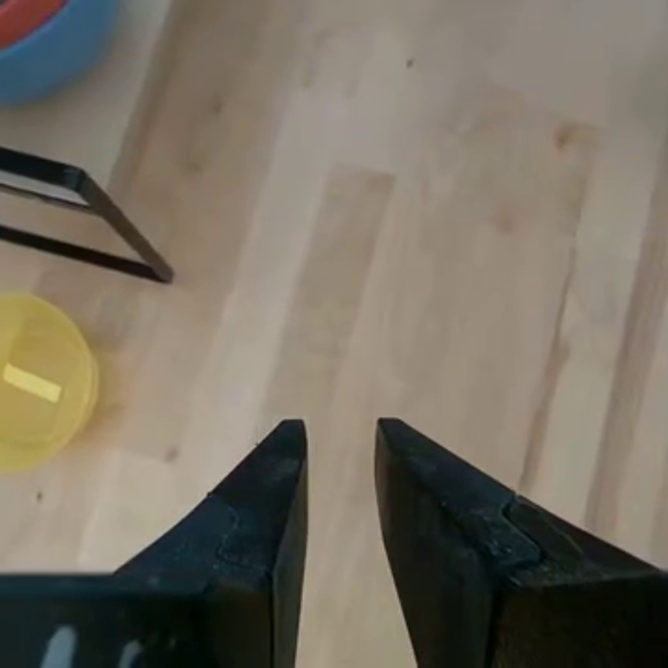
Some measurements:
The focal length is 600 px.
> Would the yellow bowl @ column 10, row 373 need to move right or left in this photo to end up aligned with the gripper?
right
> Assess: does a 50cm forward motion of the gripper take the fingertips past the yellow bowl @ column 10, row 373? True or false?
True.
